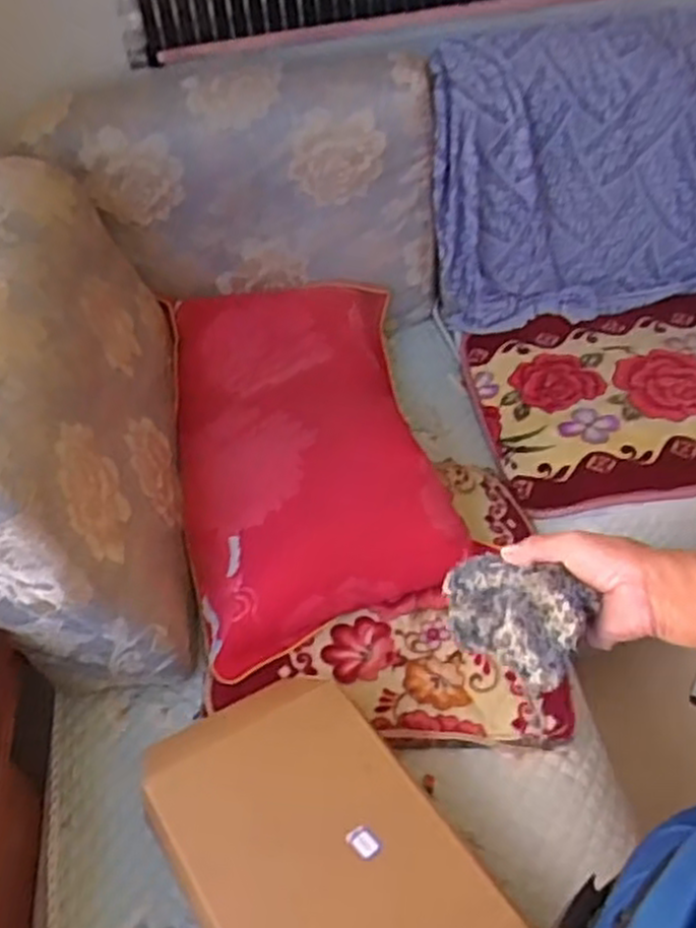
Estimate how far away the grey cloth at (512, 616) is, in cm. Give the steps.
Edge pixels: (447, 573), (571, 661)
True size ≈ 12.1 cm
Apparent size = √((571 - 447)² + (661 - 573)²) = 152 px
Focal length ≈ 810 px
Distance = focal length × true size / apparent size = 810 × 12.1 / 152 = 64.5 cm
